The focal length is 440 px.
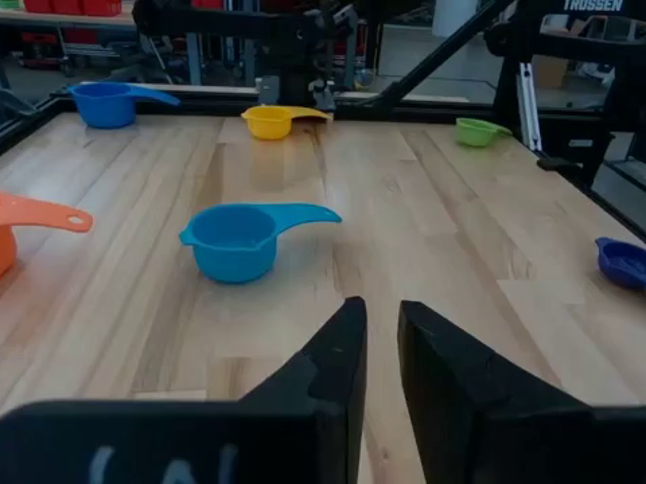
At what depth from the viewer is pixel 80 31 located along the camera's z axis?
3831mm

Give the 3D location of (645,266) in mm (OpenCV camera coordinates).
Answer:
(293, 23, 375)

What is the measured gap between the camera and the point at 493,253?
0.41 metres

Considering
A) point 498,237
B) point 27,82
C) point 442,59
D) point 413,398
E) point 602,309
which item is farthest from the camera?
point 27,82

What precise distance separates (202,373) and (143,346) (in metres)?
0.05

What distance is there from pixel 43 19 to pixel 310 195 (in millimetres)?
2801

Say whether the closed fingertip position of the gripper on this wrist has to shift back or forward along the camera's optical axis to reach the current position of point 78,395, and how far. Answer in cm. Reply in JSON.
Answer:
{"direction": "forward", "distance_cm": 15.6}

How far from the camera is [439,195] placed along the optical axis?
51.5cm

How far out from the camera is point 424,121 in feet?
2.47

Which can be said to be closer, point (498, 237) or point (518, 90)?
point (498, 237)

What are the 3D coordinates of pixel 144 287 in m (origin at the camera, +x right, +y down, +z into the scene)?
(-0.140, 0.036, 0.351)

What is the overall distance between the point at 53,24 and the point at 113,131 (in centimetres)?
251.2

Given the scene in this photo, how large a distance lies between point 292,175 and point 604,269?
0.35m

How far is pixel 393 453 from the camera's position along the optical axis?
238 mm

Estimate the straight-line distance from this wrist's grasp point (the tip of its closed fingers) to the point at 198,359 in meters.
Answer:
0.22

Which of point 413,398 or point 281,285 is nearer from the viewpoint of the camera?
point 413,398

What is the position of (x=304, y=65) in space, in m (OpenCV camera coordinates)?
(-0.027, -0.275, 0.682)

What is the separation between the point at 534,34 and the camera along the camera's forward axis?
678 mm

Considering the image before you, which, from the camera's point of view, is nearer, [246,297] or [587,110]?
[246,297]

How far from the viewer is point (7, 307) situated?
1.071 ft

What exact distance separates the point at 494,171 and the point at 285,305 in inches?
15.34

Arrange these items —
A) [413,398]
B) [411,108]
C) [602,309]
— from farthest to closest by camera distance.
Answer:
[411,108], [602,309], [413,398]

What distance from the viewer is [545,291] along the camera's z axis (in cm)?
36.8

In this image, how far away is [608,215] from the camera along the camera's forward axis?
0.49 meters

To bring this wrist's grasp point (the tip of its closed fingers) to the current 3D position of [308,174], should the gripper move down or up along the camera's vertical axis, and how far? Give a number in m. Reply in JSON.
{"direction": "up", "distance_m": 0.104}

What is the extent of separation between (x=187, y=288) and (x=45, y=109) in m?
0.49

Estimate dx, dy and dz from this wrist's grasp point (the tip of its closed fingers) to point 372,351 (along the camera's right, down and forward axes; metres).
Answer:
(0.018, 0.056, 0.193)
